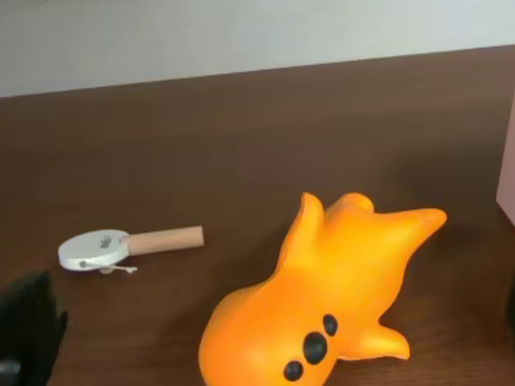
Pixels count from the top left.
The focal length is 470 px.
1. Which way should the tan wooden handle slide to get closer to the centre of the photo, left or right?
Right
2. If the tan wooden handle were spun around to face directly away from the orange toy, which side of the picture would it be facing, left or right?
Left
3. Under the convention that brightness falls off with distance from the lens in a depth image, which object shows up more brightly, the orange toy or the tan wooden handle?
The orange toy
